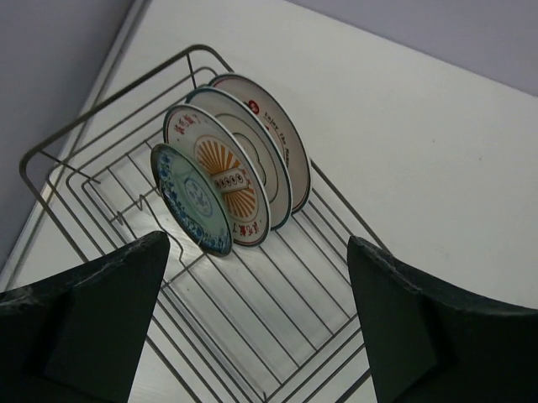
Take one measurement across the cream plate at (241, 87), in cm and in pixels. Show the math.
True size ≈ 15.1 cm
Opposite edges: (231, 73), (309, 193)
Size in the image = sqrt((309 - 231)^2 + (193 - 73)^2) = 143 px
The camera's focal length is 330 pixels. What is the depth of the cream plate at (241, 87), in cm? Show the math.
Distance = focal length * true size / size in the image = 330 * 15.1 / 143 = 34.8 cm
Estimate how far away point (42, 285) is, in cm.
8.6
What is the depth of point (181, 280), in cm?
43.6
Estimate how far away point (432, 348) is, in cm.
7.0
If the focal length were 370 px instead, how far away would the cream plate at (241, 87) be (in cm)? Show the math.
Distance = focal length * true size / size in the image = 370 * 15.1 / 143 = 39.1 cm
